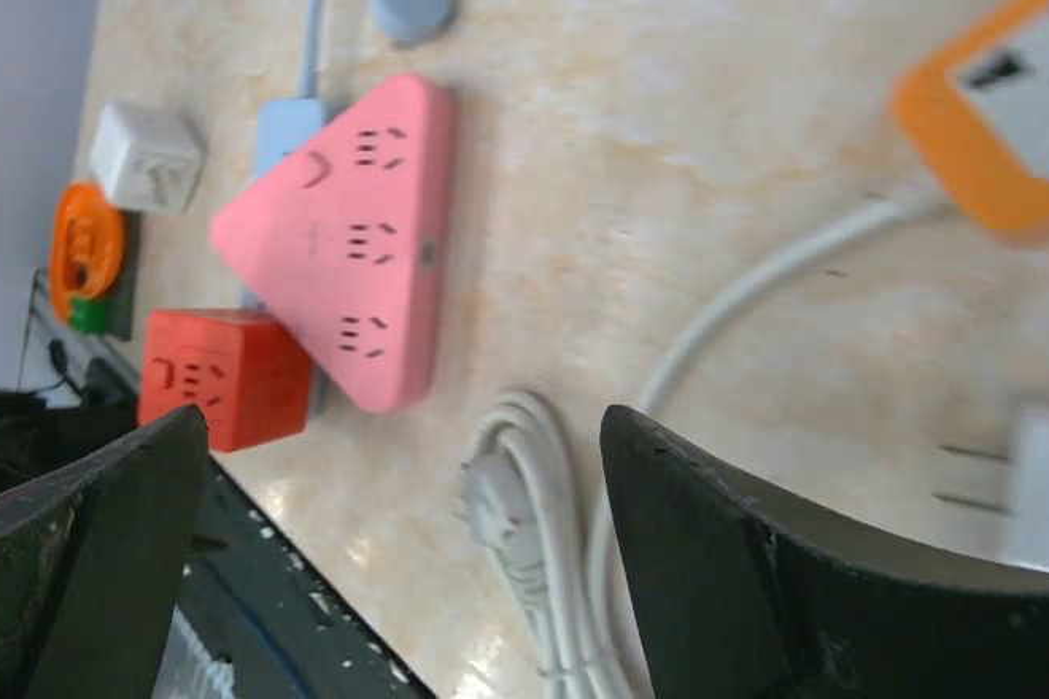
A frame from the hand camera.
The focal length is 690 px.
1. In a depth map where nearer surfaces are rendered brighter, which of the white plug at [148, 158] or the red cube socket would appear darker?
The white plug.
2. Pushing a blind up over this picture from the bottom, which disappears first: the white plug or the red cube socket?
The red cube socket.
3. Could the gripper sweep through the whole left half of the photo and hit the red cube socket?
Yes.
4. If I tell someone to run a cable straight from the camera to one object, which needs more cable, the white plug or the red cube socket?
The white plug.
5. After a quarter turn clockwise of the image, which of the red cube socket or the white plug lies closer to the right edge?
The white plug.
